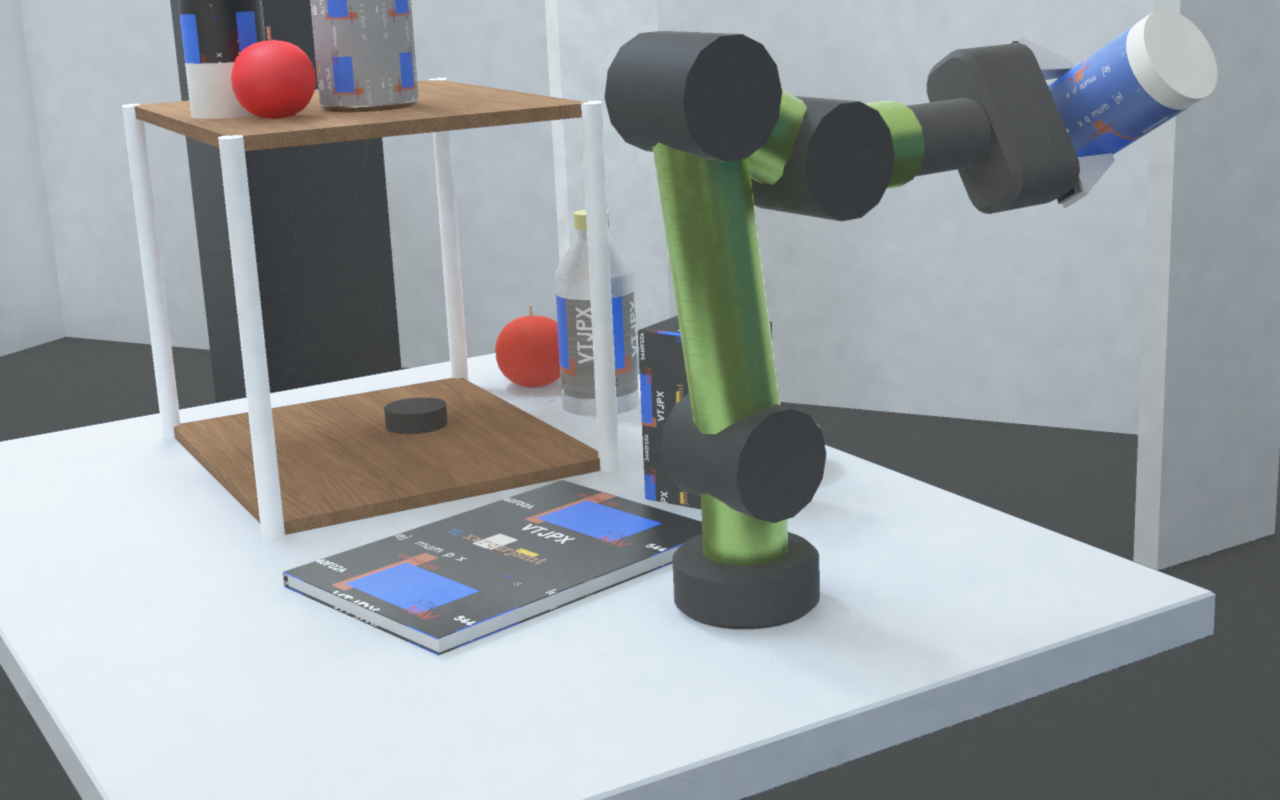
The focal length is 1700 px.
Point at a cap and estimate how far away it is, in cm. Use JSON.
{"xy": [415, 415], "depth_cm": 140.4}
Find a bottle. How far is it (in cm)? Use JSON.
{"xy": [580, 327], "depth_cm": 145.5}
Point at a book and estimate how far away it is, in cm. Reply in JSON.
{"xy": [495, 564], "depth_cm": 110.6}
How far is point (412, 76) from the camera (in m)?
1.273
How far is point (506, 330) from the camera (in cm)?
155.5
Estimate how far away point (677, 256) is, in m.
0.971
